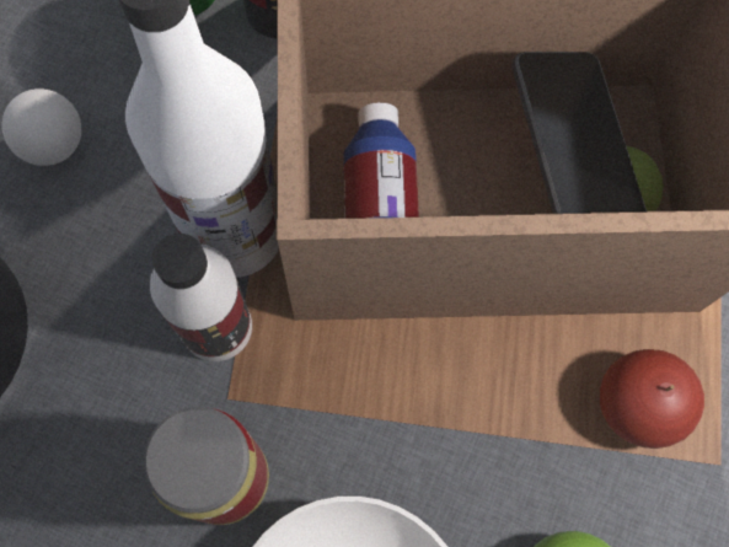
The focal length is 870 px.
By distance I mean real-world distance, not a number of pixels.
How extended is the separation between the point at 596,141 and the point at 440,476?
256 mm

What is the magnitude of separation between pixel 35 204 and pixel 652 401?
1.555 feet

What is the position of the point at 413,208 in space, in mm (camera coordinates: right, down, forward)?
(35, -47, 620)

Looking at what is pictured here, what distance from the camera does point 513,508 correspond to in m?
0.602

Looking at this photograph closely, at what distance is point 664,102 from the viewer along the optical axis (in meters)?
0.680

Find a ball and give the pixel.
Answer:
(41, 127)

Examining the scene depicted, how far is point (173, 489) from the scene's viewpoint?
0.484m

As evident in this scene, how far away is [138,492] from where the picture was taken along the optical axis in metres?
0.600

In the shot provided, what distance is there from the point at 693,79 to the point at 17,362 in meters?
0.526

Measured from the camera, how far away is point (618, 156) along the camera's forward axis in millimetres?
601

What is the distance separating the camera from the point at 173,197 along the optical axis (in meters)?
0.515

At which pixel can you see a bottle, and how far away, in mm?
[199, 132], 454 mm

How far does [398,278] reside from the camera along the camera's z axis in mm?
551

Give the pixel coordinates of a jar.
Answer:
[205,466]

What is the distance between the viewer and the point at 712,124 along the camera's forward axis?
595 millimetres

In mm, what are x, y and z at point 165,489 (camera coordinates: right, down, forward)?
(-112, 122, 484)

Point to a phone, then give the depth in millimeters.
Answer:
[575,133], 597 millimeters
